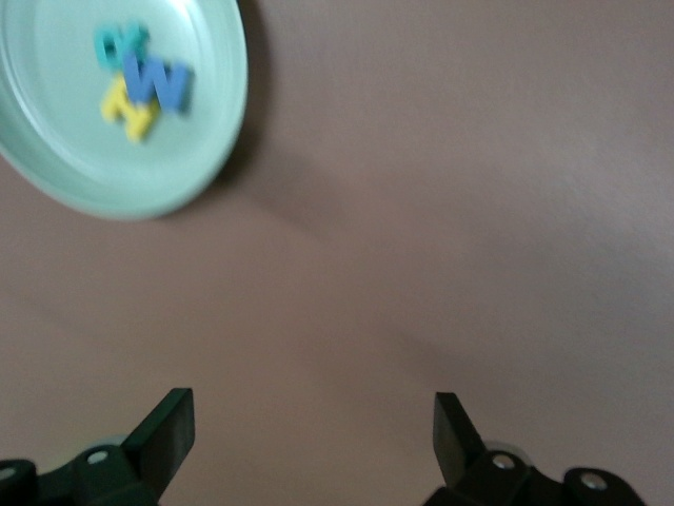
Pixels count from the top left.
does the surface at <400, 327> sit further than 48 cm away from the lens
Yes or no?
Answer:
no
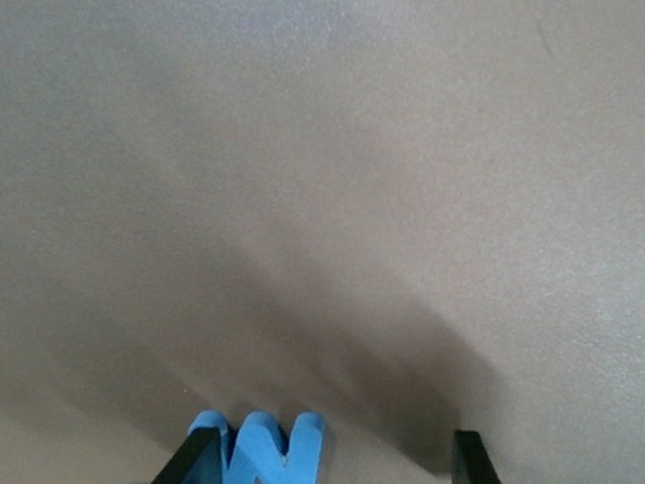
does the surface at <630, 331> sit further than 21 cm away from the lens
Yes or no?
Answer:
no
